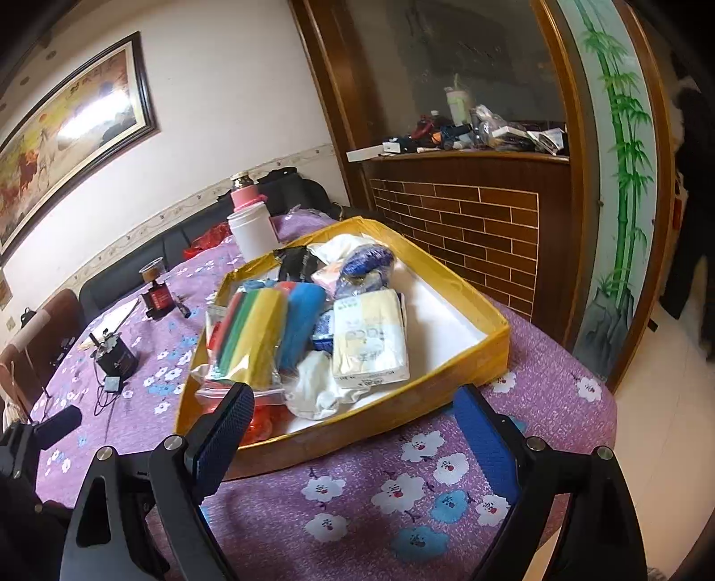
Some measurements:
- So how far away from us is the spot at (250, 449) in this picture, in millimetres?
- The spot at (250, 449) sits about 134 millimetres away.
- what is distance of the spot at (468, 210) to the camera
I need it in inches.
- Around 32.8 inches.
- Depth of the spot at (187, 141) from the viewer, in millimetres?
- About 1337 millimetres from the camera.
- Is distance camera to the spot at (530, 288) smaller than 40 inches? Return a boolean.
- true
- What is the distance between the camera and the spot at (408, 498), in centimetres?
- That's 11.8 centimetres.
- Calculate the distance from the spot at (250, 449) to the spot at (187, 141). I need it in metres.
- Around 1.991 metres.
